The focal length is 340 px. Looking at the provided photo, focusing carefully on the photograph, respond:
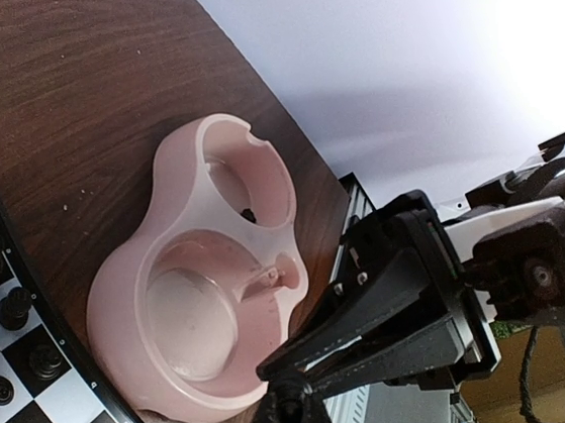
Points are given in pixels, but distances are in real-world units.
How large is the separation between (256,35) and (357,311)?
61.3 cm

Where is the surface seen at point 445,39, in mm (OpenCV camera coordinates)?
(285, -308, 504)

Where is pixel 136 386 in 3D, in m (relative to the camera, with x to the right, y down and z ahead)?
(-0.090, 0.105, 0.175)

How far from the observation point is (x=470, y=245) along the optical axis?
142 mm

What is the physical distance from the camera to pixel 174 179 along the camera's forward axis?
27.5 centimetres

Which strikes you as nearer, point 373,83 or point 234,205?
point 234,205

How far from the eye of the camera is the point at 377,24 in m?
0.53

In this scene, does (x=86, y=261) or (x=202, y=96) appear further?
(x=202, y=96)

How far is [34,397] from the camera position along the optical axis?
0.432ft

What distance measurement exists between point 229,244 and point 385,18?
49.9 centimetres

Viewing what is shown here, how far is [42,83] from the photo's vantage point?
0.765 feet

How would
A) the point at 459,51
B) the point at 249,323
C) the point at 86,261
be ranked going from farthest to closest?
the point at 459,51 → the point at 249,323 → the point at 86,261

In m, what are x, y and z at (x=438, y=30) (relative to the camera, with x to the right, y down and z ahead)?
(0.270, -0.322, 0.500)

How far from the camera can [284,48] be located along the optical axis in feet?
1.97

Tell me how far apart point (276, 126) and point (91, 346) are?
43.3 centimetres

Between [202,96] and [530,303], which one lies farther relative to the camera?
[202,96]

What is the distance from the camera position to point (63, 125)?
238 mm

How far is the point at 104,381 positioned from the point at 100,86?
26.3 cm

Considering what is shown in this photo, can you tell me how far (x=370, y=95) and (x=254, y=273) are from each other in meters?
0.46

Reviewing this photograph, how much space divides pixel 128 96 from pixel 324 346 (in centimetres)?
30.9

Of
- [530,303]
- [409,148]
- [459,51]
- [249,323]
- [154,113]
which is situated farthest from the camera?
[409,148]

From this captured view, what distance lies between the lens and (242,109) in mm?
477

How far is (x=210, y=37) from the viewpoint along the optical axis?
0.50 metres
